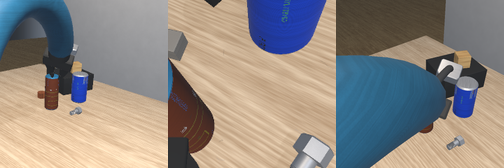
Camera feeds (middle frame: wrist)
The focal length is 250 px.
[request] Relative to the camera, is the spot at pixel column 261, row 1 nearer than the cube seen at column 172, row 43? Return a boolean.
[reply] True
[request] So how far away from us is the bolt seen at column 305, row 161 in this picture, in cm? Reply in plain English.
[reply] The camera sees the bolt seen at column 305, row 161 at a depth of 21.0 cm.
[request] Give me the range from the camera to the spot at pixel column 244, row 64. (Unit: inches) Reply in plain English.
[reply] Along the camera's viewing axis, the spot at pixel column 244, row 64 is 10.3 in out.
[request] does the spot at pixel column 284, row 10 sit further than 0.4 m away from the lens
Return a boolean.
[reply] False
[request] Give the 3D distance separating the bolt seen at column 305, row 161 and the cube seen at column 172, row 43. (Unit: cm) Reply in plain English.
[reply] The distance separating the bolt seen at column 305, row 161 and the cube seen at column 172, row 43 is roughly 16.4 cm.
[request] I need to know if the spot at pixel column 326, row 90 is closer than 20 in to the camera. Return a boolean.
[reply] True
